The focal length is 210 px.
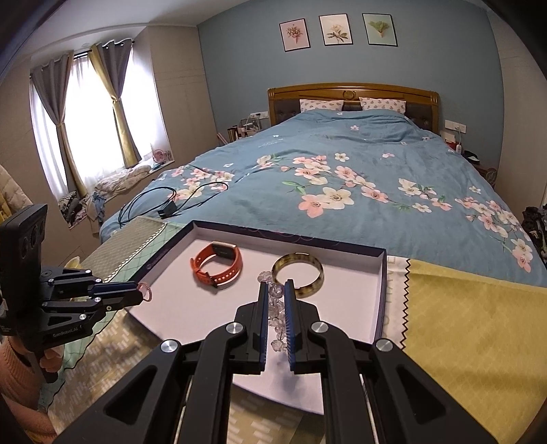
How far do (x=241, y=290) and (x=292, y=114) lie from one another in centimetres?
220.9

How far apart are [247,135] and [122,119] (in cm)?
156.9

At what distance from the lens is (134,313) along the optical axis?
226 mm

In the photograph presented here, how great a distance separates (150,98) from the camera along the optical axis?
5.783ft

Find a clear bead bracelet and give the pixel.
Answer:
(275, 307)

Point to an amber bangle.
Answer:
[298,273]

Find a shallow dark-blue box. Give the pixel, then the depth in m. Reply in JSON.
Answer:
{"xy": [383, 290], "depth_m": 0.185}

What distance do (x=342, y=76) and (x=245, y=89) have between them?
3.897 feet

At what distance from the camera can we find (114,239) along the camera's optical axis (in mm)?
397

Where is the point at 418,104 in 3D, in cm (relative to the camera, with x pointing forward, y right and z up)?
(130.1, 133.0, 121.7)

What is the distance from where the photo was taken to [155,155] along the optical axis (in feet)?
7.194

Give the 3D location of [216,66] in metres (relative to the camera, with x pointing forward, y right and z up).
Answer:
(2.018, -0.762, 2.251)

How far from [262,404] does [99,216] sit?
2.212 metres

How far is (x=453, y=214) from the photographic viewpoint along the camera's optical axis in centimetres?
43.3

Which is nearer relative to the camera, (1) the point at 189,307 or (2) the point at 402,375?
(2) the point at 402,375

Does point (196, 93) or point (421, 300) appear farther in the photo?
point (196, 93)

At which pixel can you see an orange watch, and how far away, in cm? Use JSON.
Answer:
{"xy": [217, 265], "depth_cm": 28.5}

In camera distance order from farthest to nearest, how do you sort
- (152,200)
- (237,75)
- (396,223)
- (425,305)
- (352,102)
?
(237,75), (352,102), (152,200), (396,223), (425,305)

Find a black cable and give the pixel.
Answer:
[168, 211]

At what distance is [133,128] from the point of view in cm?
185.8

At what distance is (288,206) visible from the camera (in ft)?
1.634

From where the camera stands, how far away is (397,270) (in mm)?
224
